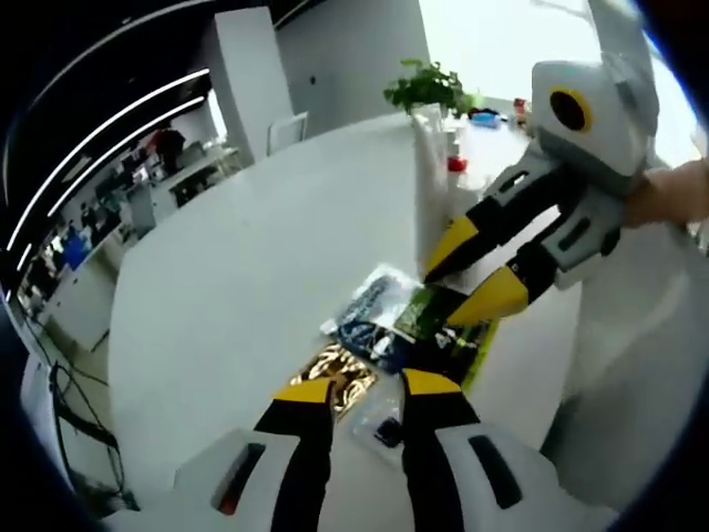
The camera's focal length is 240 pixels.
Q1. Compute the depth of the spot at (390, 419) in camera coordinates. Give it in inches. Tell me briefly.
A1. The spot at (390, 419) has a depth from the camera of 6.4 in.

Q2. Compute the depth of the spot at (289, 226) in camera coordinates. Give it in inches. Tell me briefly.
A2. The spot at (289, 226) has a depth from the camera of 16.6 in.

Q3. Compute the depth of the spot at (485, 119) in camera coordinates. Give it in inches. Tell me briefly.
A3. The spot at (485, 119) has a depth from the camera of 34.9 in.

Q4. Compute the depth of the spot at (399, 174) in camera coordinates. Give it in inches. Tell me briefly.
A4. The spot at (399, 174) has a depth from the camera of 20.4 in.

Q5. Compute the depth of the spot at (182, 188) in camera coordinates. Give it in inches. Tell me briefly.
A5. The spot at (182, 188) has a depth from the camera of 96.3 in.

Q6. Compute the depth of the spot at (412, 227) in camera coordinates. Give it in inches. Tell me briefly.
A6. The spot at (412, 227) has a depth from the camera of 13.8 in.

